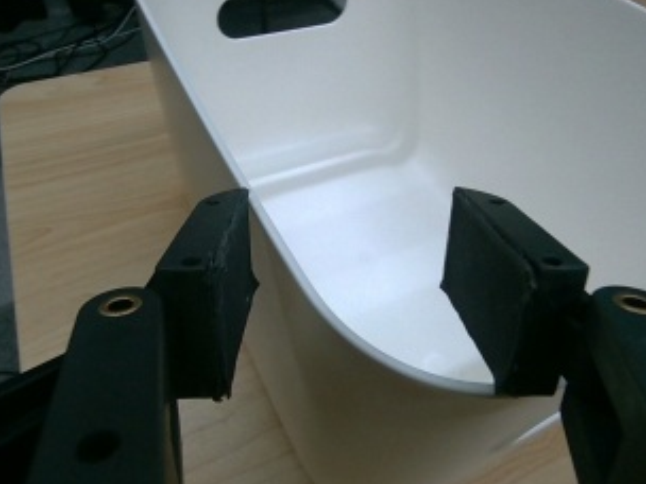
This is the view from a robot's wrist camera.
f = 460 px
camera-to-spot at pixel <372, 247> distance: 285 millimetres
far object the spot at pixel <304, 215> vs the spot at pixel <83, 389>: the spot at pixel <304, 215>
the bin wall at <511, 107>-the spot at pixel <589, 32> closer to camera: the spot at pixel <589, 32>
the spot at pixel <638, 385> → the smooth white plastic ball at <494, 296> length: no smooth white plastic ball in view
